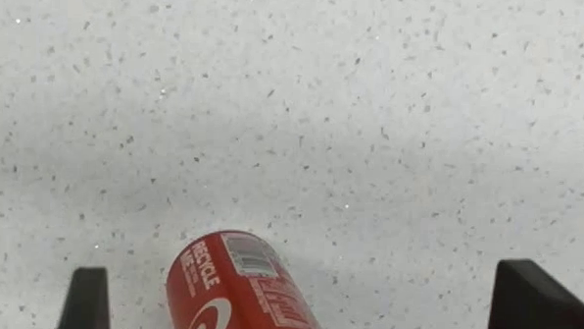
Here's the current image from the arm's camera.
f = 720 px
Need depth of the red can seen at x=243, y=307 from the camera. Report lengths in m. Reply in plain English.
Estimated at 0.266 m.

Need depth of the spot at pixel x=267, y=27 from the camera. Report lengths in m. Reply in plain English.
Estimated at 0.308 m.

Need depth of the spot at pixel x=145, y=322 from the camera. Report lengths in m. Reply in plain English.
Estimated at 0.334 m.

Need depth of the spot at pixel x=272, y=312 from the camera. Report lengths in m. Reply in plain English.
Estimated at 0.266 m.

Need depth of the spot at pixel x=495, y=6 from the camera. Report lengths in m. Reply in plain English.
Estimated at 0.337 m.

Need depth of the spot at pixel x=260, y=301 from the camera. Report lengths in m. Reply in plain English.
Estimated at 0.270 m.

